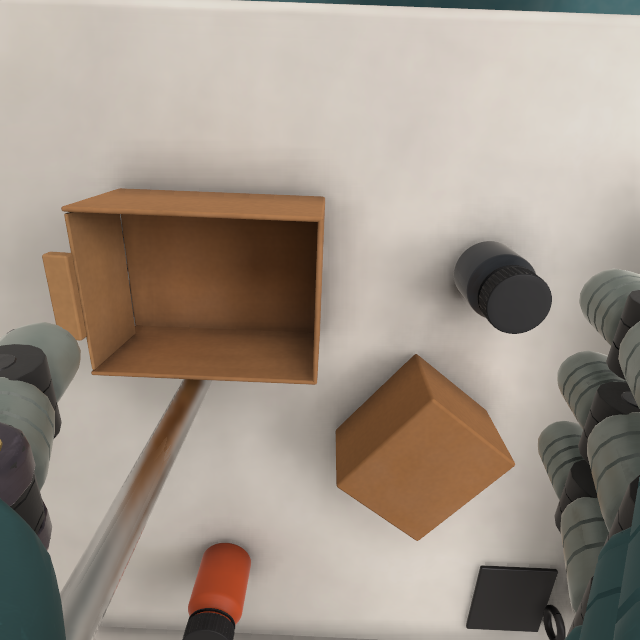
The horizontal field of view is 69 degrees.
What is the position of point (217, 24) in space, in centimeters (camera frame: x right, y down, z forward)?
(-8.2, -23.7, 37.3)

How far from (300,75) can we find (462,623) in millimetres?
715

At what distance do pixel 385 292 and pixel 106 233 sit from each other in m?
0.258

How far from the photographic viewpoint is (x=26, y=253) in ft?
1.483

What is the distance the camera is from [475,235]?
435 mm

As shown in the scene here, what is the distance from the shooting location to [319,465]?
21.51 inches

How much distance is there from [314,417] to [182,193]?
0.894 ft

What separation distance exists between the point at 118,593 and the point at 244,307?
476mm

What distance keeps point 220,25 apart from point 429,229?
0.245 m

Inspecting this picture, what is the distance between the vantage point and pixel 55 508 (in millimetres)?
583

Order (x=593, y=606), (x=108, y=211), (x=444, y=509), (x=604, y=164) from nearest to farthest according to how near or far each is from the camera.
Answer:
1. (x=593, y=606)
2. (x=108, y=211)
3. (x=604, y=164)
4. (x=444, y=509)

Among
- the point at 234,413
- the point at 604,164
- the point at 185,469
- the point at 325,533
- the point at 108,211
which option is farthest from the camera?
the point at 325,533

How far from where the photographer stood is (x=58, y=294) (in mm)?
355

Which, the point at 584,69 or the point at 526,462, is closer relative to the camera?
the point at 584,69

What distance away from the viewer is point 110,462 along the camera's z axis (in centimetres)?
55.2

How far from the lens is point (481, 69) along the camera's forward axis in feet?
1.249

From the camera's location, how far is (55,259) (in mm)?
344

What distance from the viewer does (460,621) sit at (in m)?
0.649

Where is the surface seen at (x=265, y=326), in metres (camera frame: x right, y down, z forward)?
(-0.056, 0.007, 0.473)

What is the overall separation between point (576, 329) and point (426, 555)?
0.345 metres

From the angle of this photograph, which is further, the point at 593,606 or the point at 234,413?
the point at 234,413

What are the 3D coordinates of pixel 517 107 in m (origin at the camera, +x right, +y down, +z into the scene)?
(0.167, -0.179, 0.391)

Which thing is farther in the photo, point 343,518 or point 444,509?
point 343,518
